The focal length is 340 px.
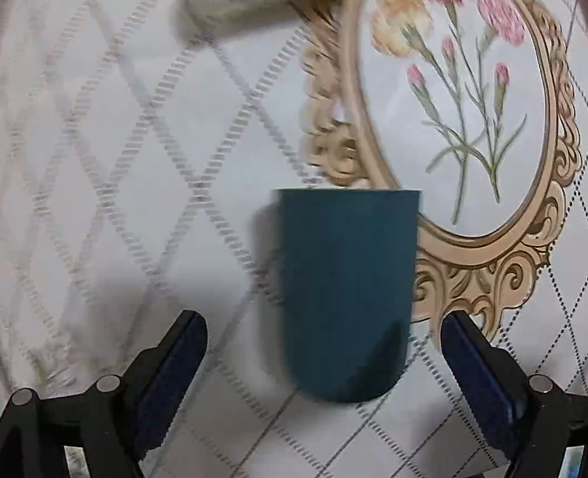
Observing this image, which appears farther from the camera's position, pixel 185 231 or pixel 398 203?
pixel 185 231

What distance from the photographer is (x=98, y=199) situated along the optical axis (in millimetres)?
200

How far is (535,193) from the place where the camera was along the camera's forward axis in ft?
0.624

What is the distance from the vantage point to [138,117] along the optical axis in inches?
7.59

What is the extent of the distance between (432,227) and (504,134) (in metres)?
0.083

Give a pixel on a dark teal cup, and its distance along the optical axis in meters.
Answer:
[346,292], 0.140 meters

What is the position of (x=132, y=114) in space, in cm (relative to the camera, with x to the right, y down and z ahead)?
(-10.7, -7.9, 19.3)

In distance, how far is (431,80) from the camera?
0.184 m

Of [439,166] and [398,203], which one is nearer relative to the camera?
[398,203]

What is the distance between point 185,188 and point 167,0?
137mm

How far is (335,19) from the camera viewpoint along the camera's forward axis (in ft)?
0.594

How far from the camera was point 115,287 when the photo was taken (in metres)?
0.207

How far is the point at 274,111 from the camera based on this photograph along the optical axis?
19.0 centimetres

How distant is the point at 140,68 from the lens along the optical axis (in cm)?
18.8

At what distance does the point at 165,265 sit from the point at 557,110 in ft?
0.976

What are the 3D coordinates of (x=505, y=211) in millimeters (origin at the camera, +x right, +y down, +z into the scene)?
(139, -16, 193)

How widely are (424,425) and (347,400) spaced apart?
0.362ft

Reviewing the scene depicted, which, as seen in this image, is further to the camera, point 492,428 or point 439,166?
point 439,166
